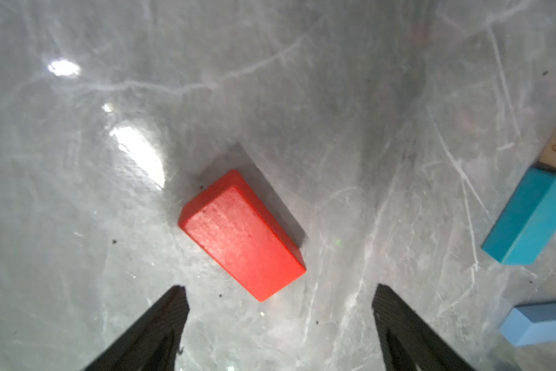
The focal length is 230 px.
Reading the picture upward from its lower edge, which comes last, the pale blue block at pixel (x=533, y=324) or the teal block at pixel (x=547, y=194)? The teal block
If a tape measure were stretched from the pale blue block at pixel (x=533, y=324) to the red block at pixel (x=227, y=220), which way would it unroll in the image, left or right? Left
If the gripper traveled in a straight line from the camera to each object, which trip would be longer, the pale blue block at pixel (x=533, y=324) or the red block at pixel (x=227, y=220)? The pale blue block
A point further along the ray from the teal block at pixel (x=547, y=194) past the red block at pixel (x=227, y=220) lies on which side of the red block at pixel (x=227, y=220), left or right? Left
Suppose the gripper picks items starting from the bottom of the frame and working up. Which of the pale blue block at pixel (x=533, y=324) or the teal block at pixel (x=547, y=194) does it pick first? The pale blue block
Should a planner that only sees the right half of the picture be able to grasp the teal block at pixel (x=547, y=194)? Yes
